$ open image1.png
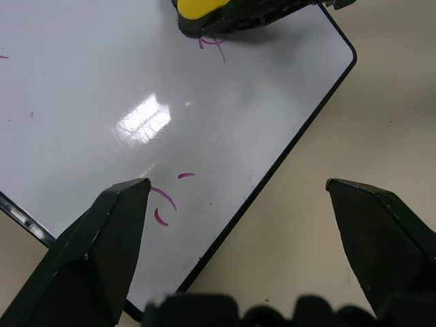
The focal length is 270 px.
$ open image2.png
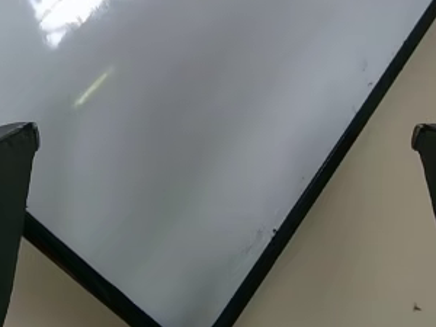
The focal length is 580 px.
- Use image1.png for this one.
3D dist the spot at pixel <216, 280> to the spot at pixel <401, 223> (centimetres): 8.9
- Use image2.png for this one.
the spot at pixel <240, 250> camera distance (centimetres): 15.3
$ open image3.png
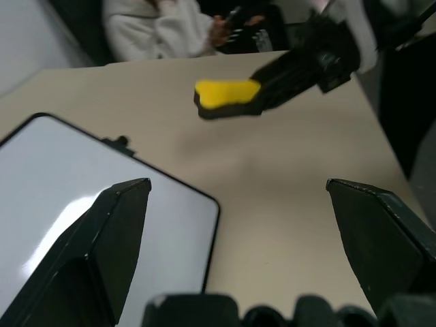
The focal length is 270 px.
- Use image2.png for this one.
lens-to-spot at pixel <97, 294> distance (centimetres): 14.1
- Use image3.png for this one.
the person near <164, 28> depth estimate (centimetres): 82.2
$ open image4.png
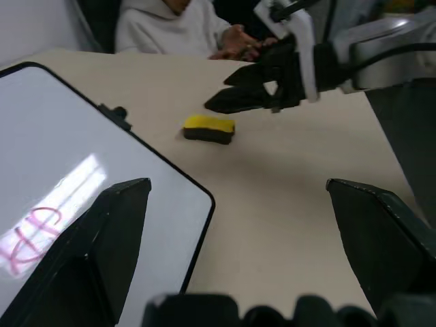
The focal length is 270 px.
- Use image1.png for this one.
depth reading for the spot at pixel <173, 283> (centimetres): 12.4
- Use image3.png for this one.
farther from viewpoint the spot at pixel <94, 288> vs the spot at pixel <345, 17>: spot at pixel <345, 17>
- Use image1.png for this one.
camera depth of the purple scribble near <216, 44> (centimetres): 17.3
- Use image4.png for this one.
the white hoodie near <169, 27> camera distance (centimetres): 82.9
